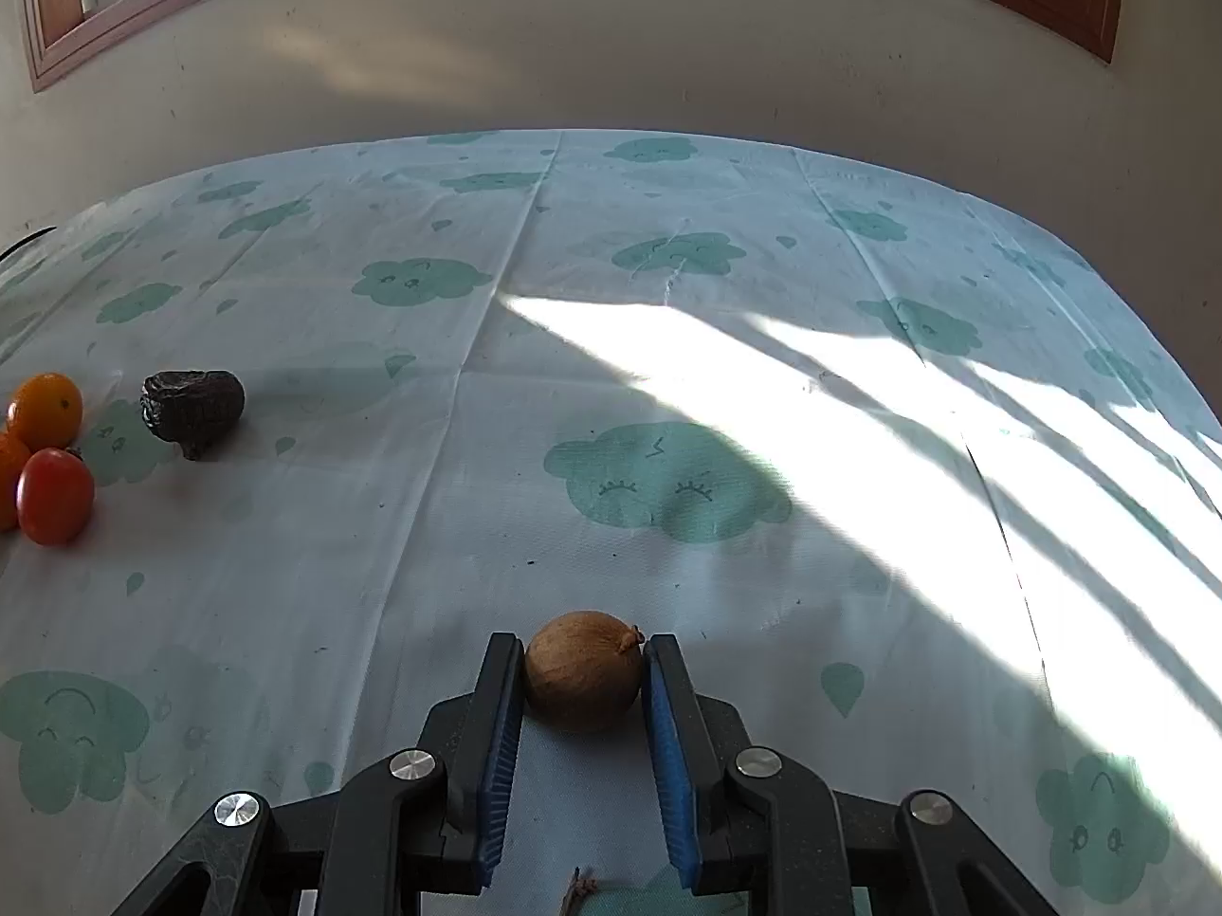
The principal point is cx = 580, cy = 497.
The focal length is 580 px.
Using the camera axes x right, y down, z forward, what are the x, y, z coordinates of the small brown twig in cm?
(-0.1, 7.7, 9.6)
